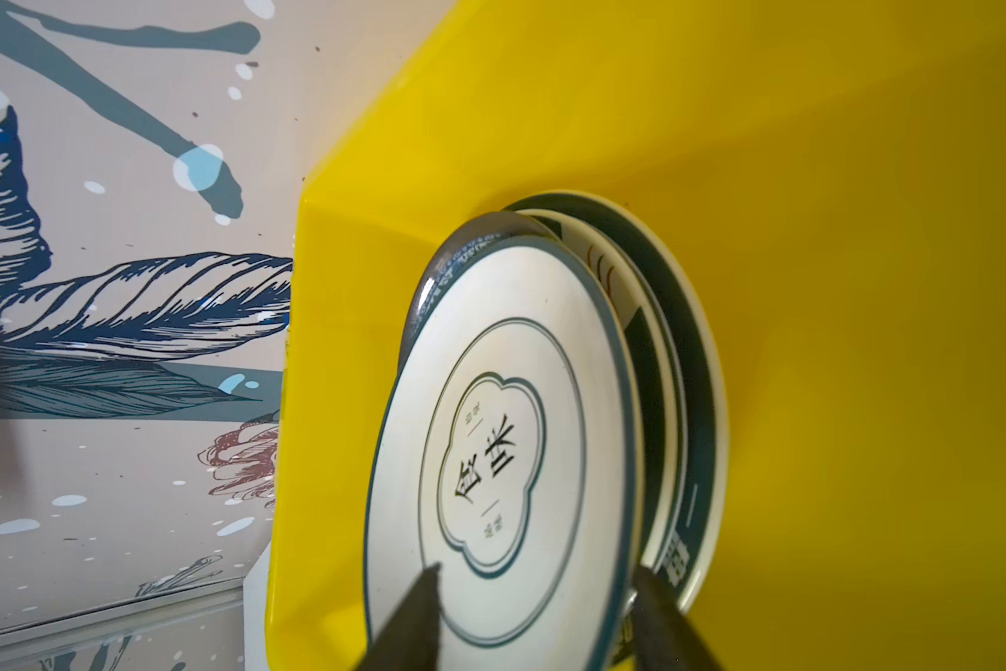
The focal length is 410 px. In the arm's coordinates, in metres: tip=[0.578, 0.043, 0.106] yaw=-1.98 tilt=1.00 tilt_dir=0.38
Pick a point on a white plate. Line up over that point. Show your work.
White plate: pixel (498, 438)
Going straight down, the gripper lands at: (597, 569)
Error right in the picture ~ -0.055 m
Error up in the picture ~ 0.031 m
Picture right, in the arm's axes = (cos(yaw), sin(yaw)) = (cos(-1.98), sin(-1.98)) = (-0.398, -0.917)
Picture up, in the arm's axes = (-sin(yaw), cos(yaw)) = (0.917, -0.398)
Move = error right * picture right + error up * picture up = -0.055 * (-0.398, -0.917) + 0.031 * (0.917, -0.398) = (0.050, 0.038) m
New position = tip + move = (0.578, 0.043) + (0.050, 0.038) = (0.628, 0.081) m
Length of the move = sqrt(0.050**2 + 0.038**2) = 0.063 m
Lined up before the move (within 0.02 m)? 0.063 >= 0.02, so no
